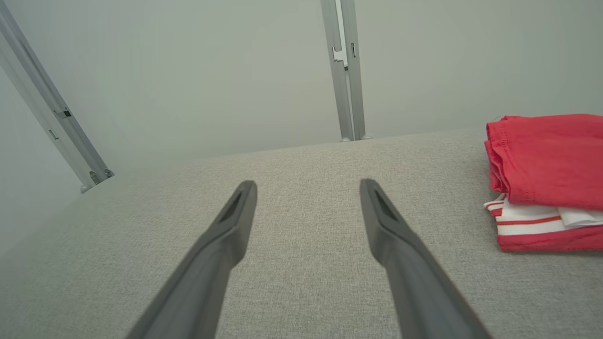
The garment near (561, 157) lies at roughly 9 in from the camera.
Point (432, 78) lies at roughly 26 in from the camera.
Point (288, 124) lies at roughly 32 in from the camera.
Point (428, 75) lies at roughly 26 in from the camera.
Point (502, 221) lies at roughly 9 in from the camera.
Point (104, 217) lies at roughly 18 in from the camera.
